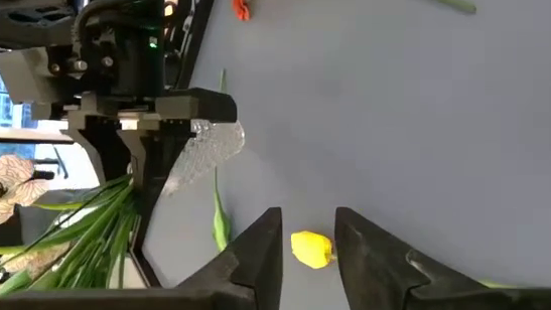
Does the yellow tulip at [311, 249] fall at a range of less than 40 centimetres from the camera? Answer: Yes
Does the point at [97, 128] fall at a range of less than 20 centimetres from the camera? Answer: No
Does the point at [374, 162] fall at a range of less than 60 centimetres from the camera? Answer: Yes
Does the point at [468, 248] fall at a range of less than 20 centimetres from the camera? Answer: No
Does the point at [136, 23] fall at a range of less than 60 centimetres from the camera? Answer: Yes
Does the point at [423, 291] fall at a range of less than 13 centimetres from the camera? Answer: Yes
